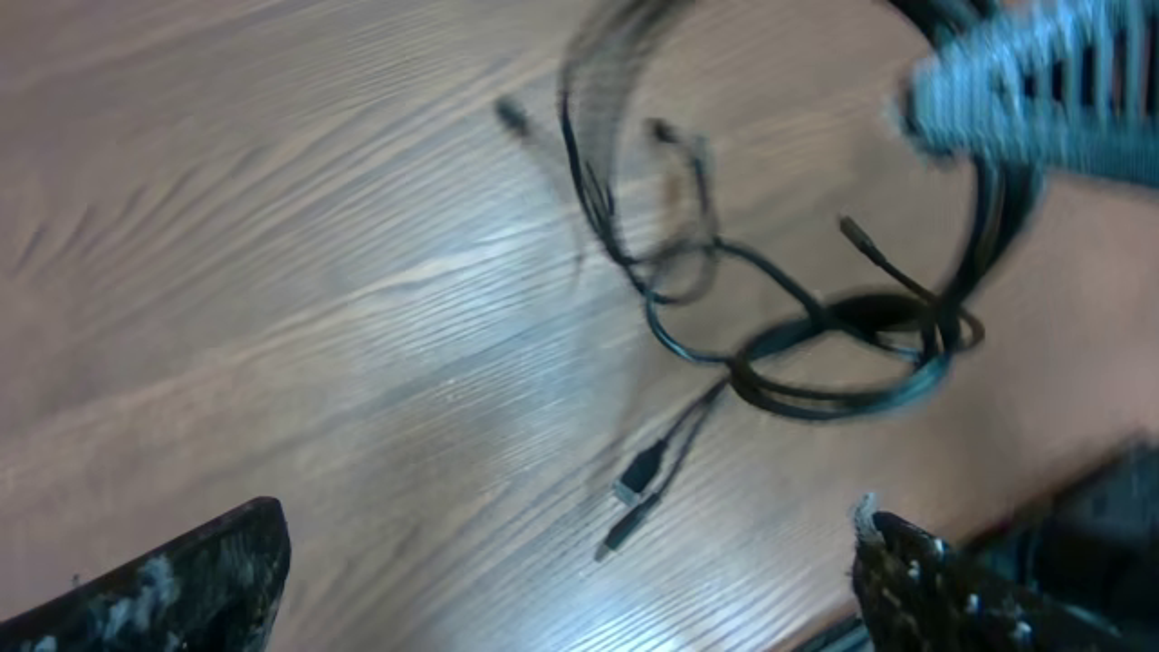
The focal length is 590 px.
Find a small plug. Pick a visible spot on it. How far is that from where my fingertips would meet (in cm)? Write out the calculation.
Where the fingertips would meet: at (575, 535), depth ≈ 9.5 cm
Small plug: at (638, 477), depth ≈ 42.5 cm
Ahead = object depth - fingertip depth = 42.5 - 9.5 = 33.0 cm
Right of the fingertips ≈ 4.2 cm
Down from the fingertips ≈ 7.5 cm
Distance = √(ahead² + right² + down²) = √(33.0² + 4.2² + 7.5²) = 34.1 cm
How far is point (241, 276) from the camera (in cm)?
39.3
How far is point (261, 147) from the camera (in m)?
0.402
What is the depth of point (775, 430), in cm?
44.4
